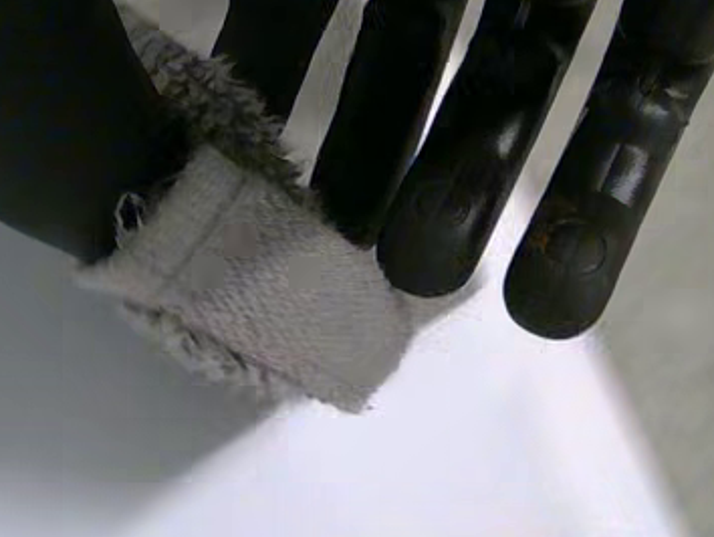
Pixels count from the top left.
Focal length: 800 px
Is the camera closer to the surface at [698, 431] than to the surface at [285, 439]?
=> No.
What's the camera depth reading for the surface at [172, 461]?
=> Around 22.8 cm.
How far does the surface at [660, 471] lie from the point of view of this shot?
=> Around 59.8 cm.
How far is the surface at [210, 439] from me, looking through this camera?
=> Around 24.5 cm.
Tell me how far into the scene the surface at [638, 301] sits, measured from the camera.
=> Around 58.5 cm.
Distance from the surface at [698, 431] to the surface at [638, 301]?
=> Around 10.4 cm.
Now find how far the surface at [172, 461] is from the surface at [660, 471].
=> Around 47.4 cm.
